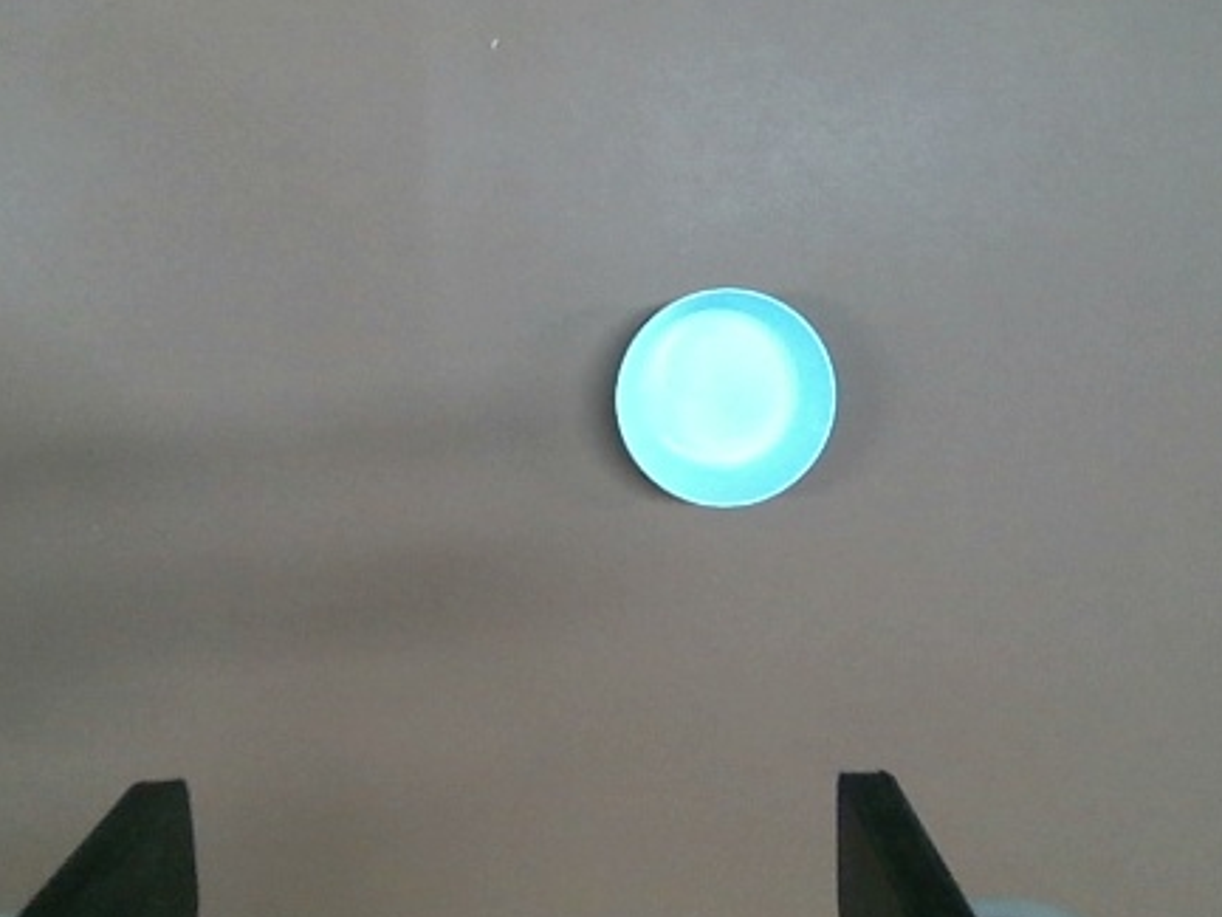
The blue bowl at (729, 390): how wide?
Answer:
12.2 centimeters
